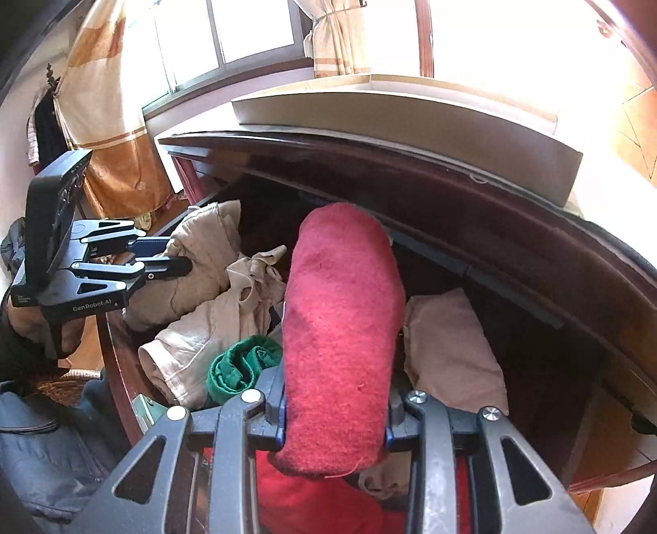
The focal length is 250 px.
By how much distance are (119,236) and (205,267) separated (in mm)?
103

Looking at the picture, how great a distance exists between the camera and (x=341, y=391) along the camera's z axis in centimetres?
6.6

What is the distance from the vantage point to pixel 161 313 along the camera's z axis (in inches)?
8.03

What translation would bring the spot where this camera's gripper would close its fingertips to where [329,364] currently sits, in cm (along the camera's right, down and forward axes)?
(-0.2, -1.4, -5.9)

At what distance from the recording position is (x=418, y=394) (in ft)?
0.236

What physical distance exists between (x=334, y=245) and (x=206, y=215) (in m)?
0.171

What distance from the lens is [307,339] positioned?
0.076 m

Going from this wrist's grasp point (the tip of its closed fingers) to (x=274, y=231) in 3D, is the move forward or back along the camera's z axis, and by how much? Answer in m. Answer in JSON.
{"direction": "forward", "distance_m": 0.153}

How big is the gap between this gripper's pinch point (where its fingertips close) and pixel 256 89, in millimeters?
1273

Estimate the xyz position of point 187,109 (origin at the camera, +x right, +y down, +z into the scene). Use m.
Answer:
(-0.834, -1.004, 1.031)

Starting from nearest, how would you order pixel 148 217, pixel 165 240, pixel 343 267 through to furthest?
pixel 343 267 < pixel 165 240 < pixel 148 217

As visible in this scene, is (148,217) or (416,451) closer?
(416,451)

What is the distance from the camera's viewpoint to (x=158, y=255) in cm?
20.7

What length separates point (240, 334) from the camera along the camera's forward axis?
0.580ft

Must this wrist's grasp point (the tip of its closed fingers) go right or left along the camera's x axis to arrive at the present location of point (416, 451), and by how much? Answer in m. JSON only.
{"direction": "right", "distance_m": 0.020}

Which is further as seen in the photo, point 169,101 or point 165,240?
point 169,101

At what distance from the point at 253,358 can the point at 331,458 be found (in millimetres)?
105

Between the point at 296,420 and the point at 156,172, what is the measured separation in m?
1.779

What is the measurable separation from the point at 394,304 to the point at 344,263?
0.075 feet

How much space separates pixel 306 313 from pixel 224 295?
14.1cm

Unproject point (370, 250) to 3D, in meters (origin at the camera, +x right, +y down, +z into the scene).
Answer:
(0.014, -0.012, 0.096)

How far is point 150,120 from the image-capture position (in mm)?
1110

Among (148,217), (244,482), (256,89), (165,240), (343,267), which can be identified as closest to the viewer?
(244,482)

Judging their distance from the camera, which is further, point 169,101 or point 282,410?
point 169,101

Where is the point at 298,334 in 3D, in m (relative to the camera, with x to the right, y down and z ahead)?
(-0.011, 0.016, 0.079)

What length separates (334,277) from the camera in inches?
3.45

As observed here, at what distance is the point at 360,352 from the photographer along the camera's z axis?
0.072m
